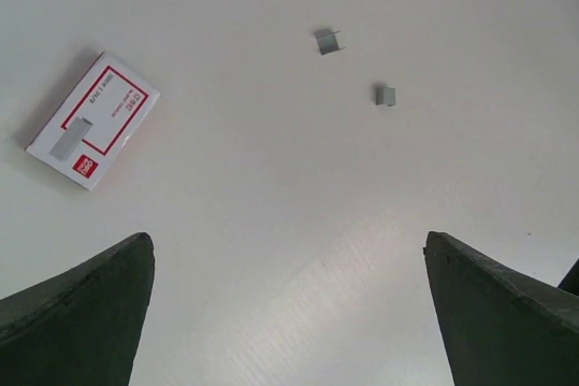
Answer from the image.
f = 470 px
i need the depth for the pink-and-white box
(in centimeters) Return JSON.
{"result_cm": 25.1}
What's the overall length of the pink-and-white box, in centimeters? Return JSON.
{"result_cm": 6.8}
